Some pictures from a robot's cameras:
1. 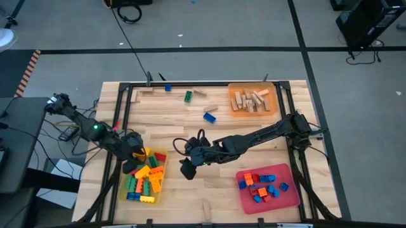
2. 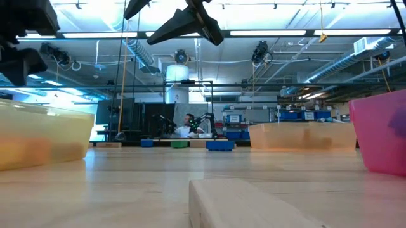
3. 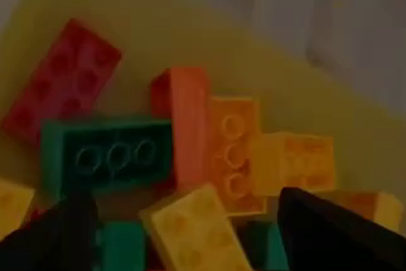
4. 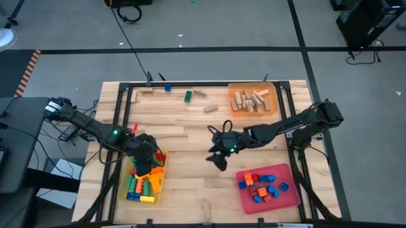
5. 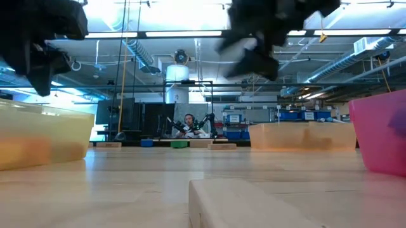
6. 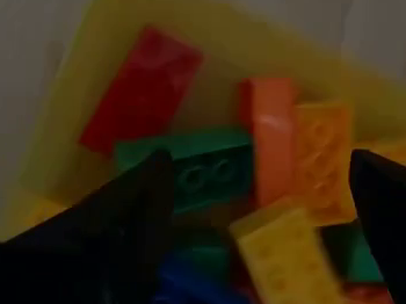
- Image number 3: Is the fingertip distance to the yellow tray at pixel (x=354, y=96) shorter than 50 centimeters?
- Yes.
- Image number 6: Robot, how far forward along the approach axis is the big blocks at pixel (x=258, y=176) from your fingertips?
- 5.6 centimeters.
